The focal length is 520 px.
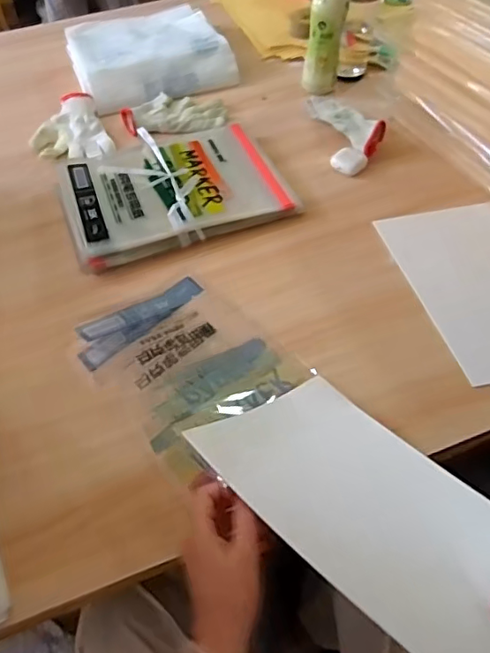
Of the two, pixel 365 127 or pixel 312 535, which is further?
pixel 365 127

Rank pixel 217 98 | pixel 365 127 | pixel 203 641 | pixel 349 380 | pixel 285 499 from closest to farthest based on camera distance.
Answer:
pixel 203 641 < pixel 285 499 < pixel 349 380 < pixel 365 127 < pixel 217 98

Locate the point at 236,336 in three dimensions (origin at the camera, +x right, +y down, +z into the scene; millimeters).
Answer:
(-13, 8, 639)

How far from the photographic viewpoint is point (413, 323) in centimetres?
68.7

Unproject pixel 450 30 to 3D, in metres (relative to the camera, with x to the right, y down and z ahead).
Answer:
(0.289, -0.420, 0.729)

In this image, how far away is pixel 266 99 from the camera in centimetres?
96.3

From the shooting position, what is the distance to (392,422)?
652mm

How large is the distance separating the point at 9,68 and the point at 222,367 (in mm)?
908

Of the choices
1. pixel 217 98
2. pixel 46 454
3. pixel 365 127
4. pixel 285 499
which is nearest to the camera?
pixel 285 499

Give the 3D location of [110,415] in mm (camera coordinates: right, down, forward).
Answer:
(-156, 98, 611)

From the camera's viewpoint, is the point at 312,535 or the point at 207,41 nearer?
the point at 312,535

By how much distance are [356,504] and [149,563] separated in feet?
0.653

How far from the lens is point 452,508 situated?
1.697 ft

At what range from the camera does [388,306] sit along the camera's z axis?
0.698 m

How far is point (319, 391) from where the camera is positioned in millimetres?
604

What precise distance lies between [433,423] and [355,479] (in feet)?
0.534

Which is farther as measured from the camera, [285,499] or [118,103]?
[118,103]

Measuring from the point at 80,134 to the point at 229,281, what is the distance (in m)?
0.421

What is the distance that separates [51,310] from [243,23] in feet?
2.823

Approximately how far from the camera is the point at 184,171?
79.3cm

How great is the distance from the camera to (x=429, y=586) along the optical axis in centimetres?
46.5

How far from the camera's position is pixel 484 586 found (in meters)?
0.471

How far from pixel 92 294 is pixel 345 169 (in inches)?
17.19
